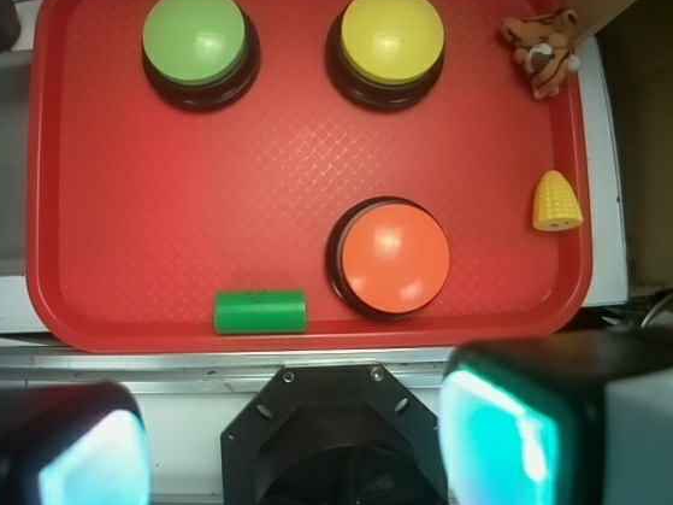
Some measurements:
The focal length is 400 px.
Q: Can you tell how far the spot at pixel column 663, row 233 is from the camera? Answer in a sentence.
A: The depth is 30.2 cm.
Q: Is the green button seen at column 198, row 35 less than 20 cm from the camera? Answer yes or no.
A: No.
Q: Depth of the spot at pixel column 78, row 15 from the viewer? Tell me briefly.
A: Looks like 28.3 cm.
Q: please estimate depth for the spot at pixel column 194, row 452
Tell me briefly.
A: 26.9 cm.
Q: Not the pixel distance, the real one: how far is the green button seen at column 198, row 35 from the spot at pixel column 663, row 233? Tell me briefly.
A: Close to 36.9 cm.
